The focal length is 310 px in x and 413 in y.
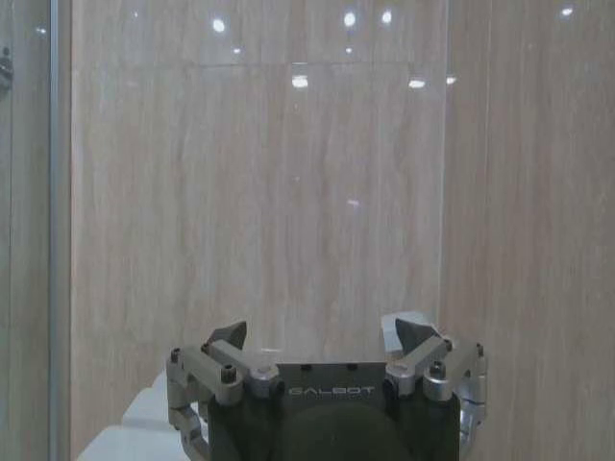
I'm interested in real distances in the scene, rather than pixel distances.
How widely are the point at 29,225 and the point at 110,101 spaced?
0.346 metres

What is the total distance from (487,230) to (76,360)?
1.132m

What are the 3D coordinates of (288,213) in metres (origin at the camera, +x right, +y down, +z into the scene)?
(-0.058, -0.040, 0.844)

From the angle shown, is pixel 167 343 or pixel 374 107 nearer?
pixel 374 107

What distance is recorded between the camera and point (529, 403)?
0.402 meters

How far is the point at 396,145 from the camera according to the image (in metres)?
0.806

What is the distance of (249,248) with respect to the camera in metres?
0.859

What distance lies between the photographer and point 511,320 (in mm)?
451

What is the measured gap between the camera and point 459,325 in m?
0.662

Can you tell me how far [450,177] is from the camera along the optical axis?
0.746 metres

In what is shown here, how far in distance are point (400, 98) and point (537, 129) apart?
0.435 meters

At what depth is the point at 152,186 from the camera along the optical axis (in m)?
0.895

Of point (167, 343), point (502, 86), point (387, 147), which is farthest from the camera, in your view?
point (167, 343)

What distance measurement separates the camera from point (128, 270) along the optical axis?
908 mm

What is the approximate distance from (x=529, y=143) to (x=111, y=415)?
113.0 centimetres

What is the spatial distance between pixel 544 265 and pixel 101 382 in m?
1.105

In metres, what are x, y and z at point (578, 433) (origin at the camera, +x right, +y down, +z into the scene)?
(0.276, 0.155, 0.316)

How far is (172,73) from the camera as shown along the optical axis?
891mm

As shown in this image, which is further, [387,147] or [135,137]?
[135,137]

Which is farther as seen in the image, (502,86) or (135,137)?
(135,137)

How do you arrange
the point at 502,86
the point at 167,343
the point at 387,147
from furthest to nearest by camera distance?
the point at 167,343
the point at 387,147
the point at 502,86

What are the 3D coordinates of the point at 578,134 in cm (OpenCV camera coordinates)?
(28.8, -7.8, 33.0)

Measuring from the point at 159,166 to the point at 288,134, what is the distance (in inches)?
15.00
